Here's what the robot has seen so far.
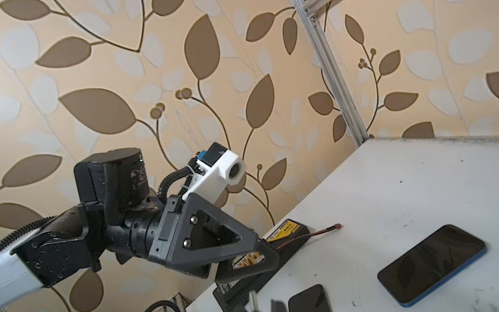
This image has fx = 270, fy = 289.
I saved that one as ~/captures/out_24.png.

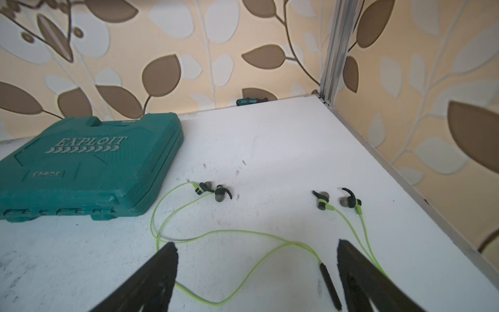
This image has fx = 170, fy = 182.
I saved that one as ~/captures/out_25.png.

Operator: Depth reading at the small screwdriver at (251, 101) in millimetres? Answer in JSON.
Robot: {"estimate_mm": 489}
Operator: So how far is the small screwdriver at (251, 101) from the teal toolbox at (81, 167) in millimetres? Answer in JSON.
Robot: {"estimate_mm": 374}
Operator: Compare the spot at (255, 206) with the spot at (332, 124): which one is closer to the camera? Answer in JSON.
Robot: {"estimate": "spot at (255, 206)"}
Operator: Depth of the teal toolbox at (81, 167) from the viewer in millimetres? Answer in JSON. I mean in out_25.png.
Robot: {"estimate_mm": 258}
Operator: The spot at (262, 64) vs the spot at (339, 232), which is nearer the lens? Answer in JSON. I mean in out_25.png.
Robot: {"estimate": "spot at (339, 232)"}
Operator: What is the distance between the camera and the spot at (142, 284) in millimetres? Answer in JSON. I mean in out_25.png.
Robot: {"estimate_mm": 69}
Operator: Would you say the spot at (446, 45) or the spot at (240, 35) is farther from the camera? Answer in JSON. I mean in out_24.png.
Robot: {"estimate": "spot at (240, 35)"}
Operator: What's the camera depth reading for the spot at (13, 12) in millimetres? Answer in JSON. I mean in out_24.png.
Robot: {"estimate_mm": 571}
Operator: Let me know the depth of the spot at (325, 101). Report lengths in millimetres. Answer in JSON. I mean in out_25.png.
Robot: {"estimate_mm": 501}
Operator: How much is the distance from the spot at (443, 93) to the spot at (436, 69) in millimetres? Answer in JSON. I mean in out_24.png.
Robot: {"estimate_mm": 55}
